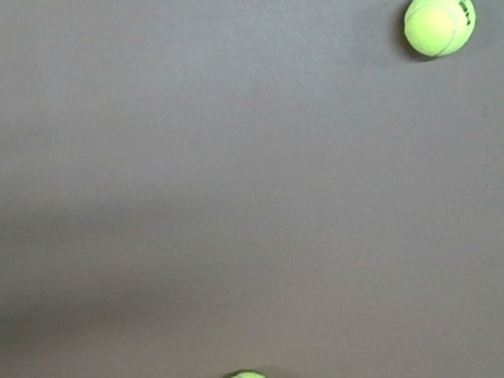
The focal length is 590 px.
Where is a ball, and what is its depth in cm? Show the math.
Location: (440, 19)
Endpoints: (403, 21), (475, 21)
Apparent size = 475 - 403 = 72 px
True size ~ 6.6 cm
Distance from the camera = focal length * true size / apparent size = 590 * 6.6 / 72 = 54.1 cm
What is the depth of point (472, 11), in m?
0.57
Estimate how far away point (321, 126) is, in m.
0.64
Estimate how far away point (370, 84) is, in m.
0.63
